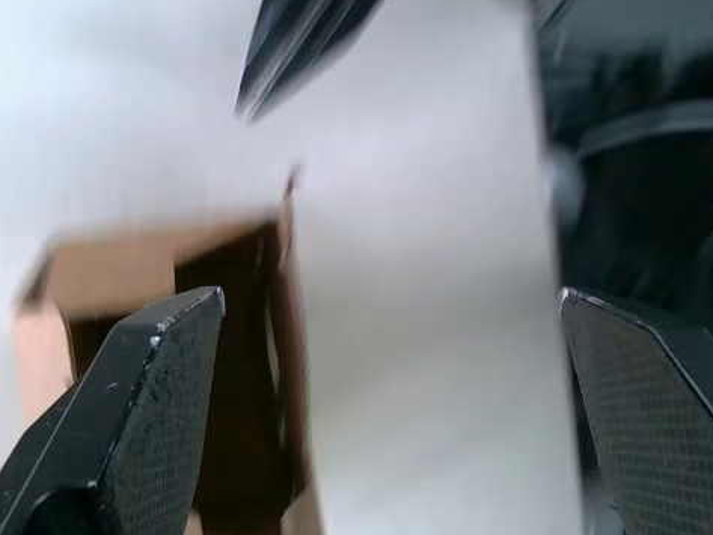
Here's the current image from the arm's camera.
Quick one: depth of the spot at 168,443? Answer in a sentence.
The spot at 168,443 is at a depth of 73 millimeters.
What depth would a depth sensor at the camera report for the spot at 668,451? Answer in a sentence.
From where the picture was taken, the spot at 668,451 is about 72 millimeters away.
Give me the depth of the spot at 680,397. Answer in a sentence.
The depth at the spot at 680,397 is 70 millimeters.
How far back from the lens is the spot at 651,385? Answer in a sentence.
Relative to the camera, the spot at 651,385 sits at a depth of 76 millimeters.
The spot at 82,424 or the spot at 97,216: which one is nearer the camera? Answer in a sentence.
Comparing the spot at 82,424 with the spot at 97,216, the nearer to the camera is the spot at 82,424.
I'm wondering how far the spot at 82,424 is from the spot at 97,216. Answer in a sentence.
The Euclidean distance from the spot at 97,216 to the spot at 82,424 measures 179 millimeters.
